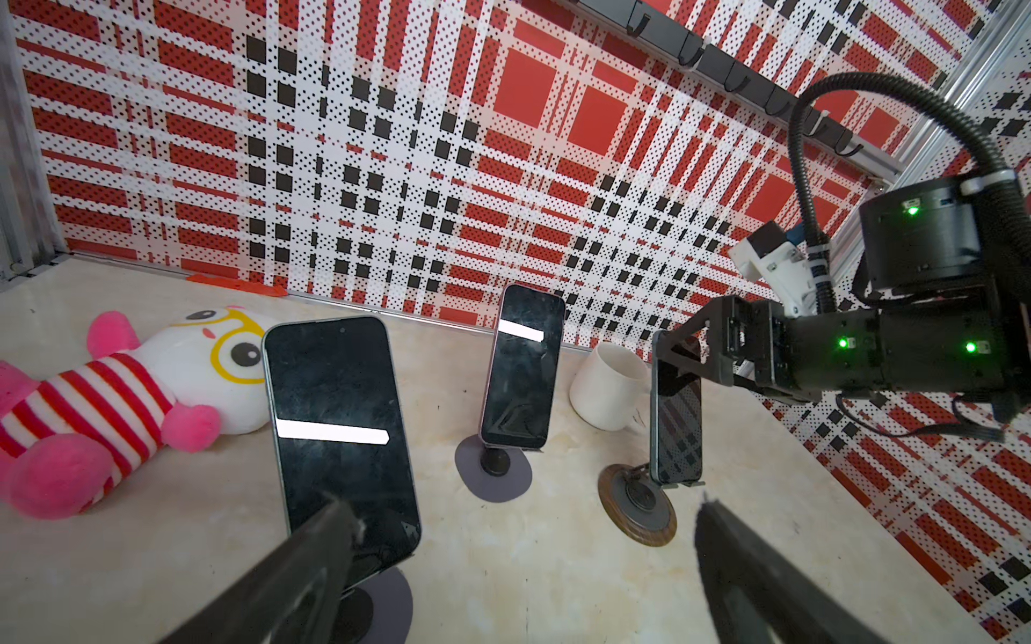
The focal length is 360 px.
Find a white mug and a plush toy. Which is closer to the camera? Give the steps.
White mug: pixel (610, 381), depth ≈ 47.1 cm
Plush toy: pixel (177, 390), depth ≈ 27.4 cm
Comparison: 27.4 < 47.1
Answer: plush toy
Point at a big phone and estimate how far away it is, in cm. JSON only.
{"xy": [674, 444], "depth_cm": 37.9}
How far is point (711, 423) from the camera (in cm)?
62.1
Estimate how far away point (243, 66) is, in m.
0.416
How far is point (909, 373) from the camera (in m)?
0.229
